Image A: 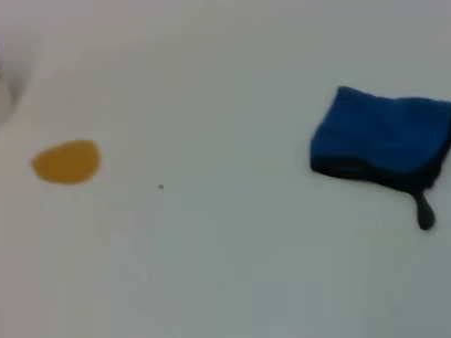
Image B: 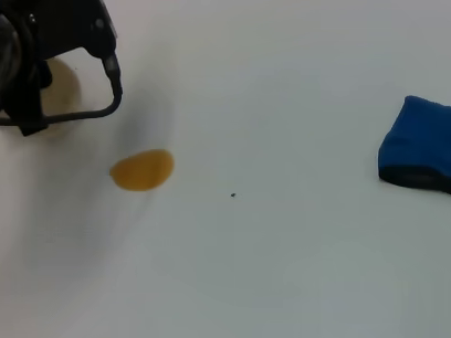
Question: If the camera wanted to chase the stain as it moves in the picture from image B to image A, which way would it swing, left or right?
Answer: left

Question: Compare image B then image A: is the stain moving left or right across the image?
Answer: left

